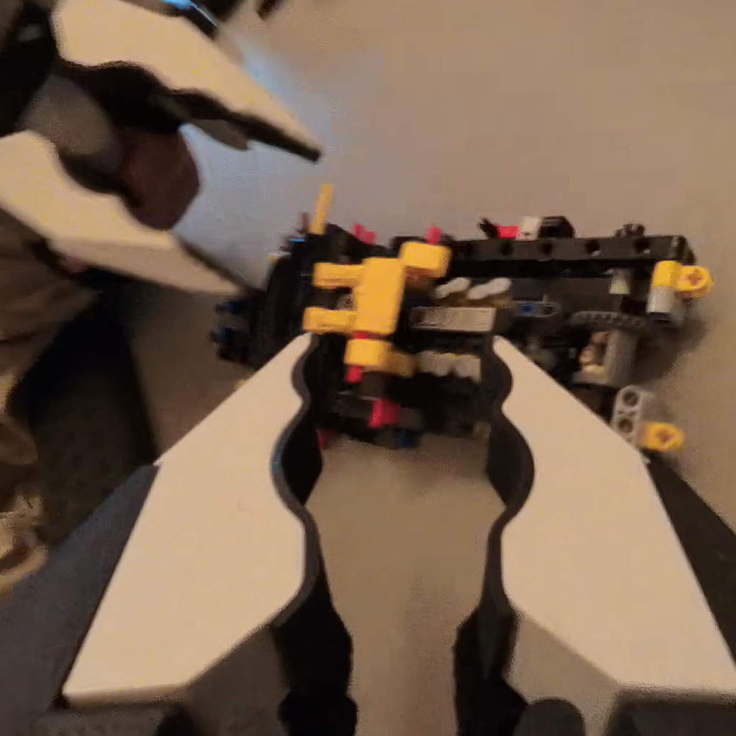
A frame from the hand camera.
### What is the depth value of the spot at (148,679)?
The spot at (148,679) is at a depth of 63 millimeters.

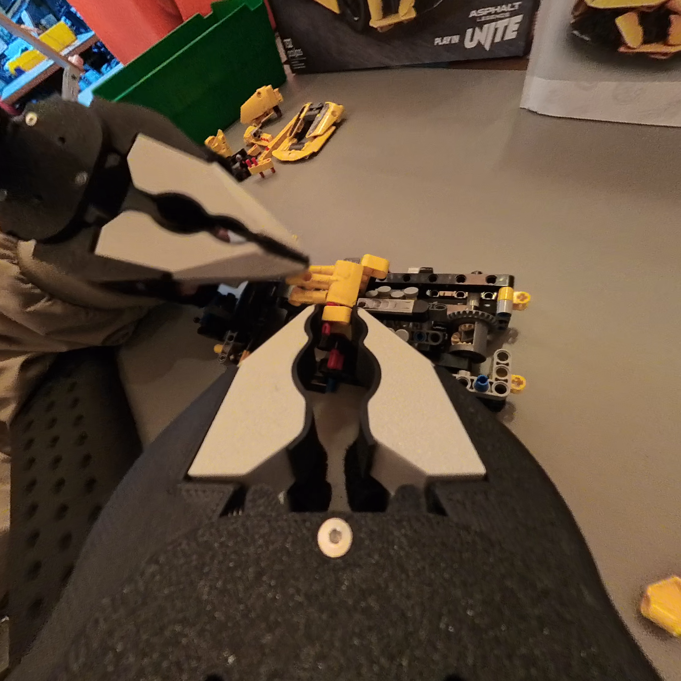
### What is the depth value of the spot at (568,268)?
The spot at (568,268) is at a depth of 179 millimeters.

